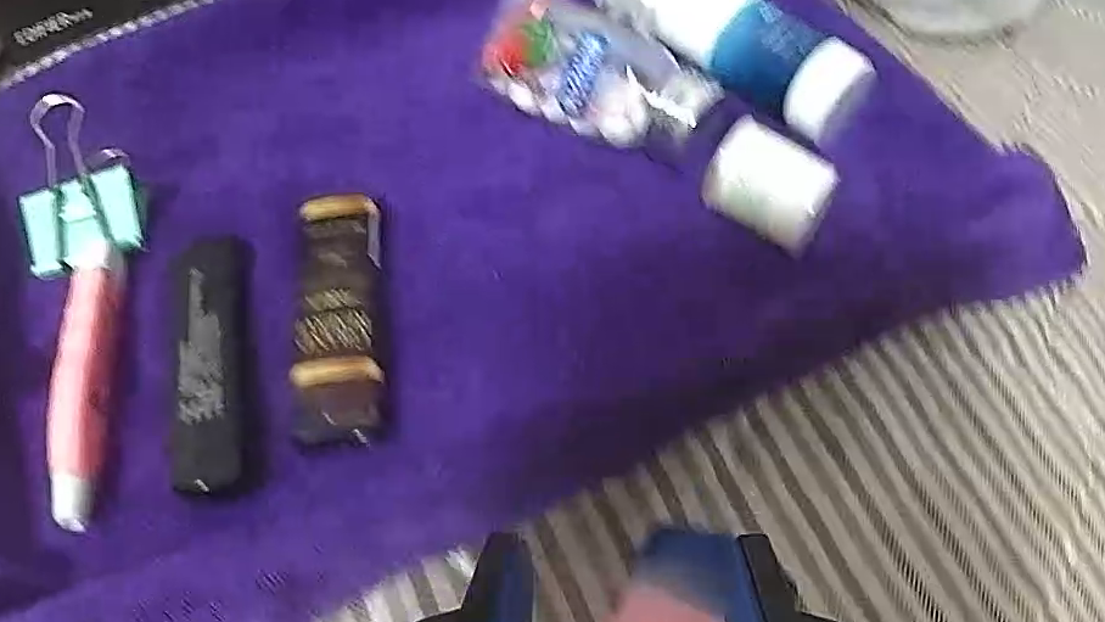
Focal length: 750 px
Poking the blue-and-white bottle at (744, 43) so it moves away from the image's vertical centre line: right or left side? left
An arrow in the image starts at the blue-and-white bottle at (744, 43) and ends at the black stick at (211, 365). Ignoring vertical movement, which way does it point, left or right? left
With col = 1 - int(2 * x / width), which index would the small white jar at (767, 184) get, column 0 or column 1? column 0
